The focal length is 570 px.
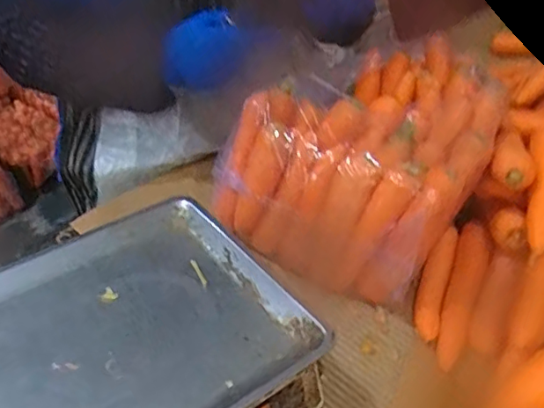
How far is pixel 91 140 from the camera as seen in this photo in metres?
0.81

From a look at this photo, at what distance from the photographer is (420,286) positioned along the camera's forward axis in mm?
606

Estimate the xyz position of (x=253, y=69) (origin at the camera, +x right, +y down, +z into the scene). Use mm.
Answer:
(-24, -180, 759)

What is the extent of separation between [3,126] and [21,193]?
24.3 cm

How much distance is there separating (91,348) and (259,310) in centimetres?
14.2

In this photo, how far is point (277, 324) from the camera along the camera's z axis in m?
0.48

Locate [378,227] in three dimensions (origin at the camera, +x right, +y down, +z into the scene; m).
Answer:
(0.102, 0.022, 0.544)

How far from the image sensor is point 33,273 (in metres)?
0.51

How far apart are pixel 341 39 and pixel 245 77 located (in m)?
0.15

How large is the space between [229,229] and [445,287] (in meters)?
0.25

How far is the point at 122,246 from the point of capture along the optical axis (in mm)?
549

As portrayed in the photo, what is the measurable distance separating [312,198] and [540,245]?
0.23 m

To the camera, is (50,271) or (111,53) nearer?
(50,271)

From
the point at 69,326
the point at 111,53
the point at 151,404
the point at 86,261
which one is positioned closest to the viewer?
the point at 151,404

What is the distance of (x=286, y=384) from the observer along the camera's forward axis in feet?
1.53

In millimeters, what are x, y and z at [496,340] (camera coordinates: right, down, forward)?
(216, 132, 547)

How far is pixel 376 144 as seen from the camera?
23.14 inches

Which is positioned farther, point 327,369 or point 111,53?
point 111,53

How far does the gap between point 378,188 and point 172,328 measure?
0.741 feet

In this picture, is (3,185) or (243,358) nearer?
(243,358)

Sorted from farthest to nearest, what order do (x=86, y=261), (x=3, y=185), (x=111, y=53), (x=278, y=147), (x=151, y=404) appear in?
(x=3, y=185) → (x=111, y=53) → (x=278, y=147) → (x=86, y=261) → (x=151, y=404)

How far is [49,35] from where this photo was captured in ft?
2.24

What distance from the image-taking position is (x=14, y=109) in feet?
6.41
